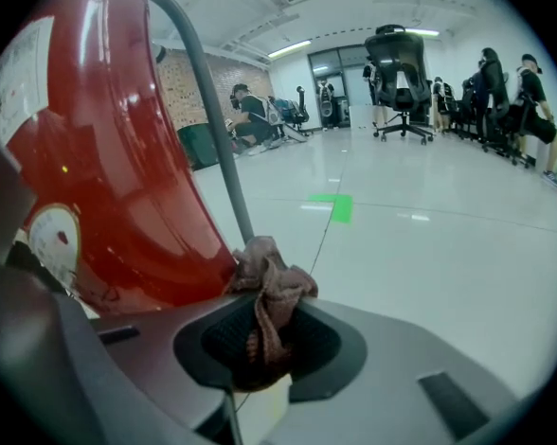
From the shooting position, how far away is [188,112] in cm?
185.6

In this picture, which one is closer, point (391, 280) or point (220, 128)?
point (220, 128)

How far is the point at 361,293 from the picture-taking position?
7.56 inches

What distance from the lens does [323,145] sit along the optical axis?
1339 mm

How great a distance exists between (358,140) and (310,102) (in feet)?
12.34

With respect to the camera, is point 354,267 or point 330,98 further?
point 330,98

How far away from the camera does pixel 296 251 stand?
0.29 m

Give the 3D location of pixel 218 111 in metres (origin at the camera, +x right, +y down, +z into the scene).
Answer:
(-0.051, -0.095, 0.097)

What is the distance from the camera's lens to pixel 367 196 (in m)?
0.40

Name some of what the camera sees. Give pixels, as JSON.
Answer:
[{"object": "crumpled brownish cloth", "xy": [272, 285]}]

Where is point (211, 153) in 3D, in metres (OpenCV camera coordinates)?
(-1.060, -1.092, 2.002)

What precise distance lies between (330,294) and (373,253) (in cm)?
11.9

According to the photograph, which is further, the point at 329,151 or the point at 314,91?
the point at 314,91

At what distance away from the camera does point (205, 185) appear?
1014 millimetres

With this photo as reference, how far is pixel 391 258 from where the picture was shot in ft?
0.72

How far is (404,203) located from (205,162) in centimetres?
252.6

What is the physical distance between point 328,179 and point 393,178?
0.27 metres

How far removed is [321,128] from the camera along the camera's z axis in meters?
4.03
